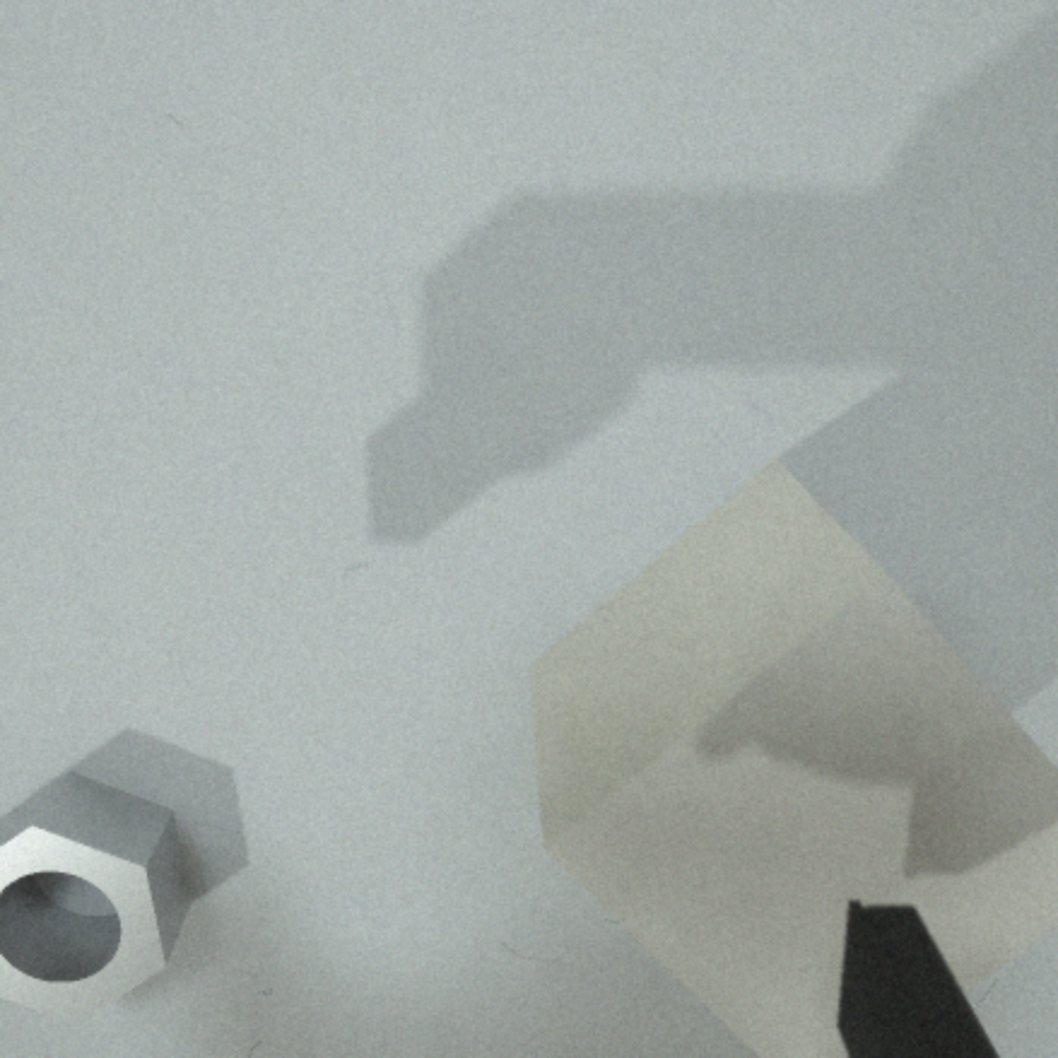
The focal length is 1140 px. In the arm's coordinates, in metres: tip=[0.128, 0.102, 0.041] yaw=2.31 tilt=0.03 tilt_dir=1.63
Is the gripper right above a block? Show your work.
Block: at (796, 772)
Where the gripper would land: (438, 689)
Offset right in the image: about 0.045 m
Offset up in the image: about 0.016 m (as if seen from straight overhead; perspective puts the point's pixel below the landing spot)
Image right, in the arm's axes = (cos(yaw), sin(yaw)) = (cos(2.31), sin(2.31)) = (-0.674, 0.739)
Image up, in the arm's axes = (-sin(yaw), cos(yaw)) = (-0.739, -0.674)
Move = offset right * image right + offset up * image up = 0.045 * (-0.674, 0.739) + 0.016 * (-0.739, -0.674) = (-0.042, 0.022) m
New position = tip + move = (0.128, 0.102) + (-0.042, 0.022) = (0.086, 0.124) m
Distance to move = sqrt((-0.042)^2 + 0.022^2) = 0.047 m
Lined up (within 0.02 m)? 0.047 >= 0.02, so no
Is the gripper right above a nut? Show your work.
Nut: at (63, 941)
Where the gripper would land: (438, 689)
Offset right in the image: about -0.063 m
Offset up in the image: about -0.043 m
Image right, in the arm's axes = (cos(yaw), sin(yaw)) = (cos(2.31), sin(2.31)) = (-0.674, 0.739)
Image up, in the arm's axes = (-sin(yaw), cos(yaw)) = (-0.739, -0.674)
Move = offset right * image right + offset up * image up = -0.063 * (-0.674, 0.739) + (-0.043) * (-0.739, -0.674) = (0.074, -0.018) m
New position = tip + move = (0.128, 0.102) + (0.074, -0.018) = (0.202, 0.084) m
Distance to move = sqrt(0.074^2 + (-0.018)^2) = 0.076 m
Lined up (within 0.02 m)? 0.076 >= 0.02, so no
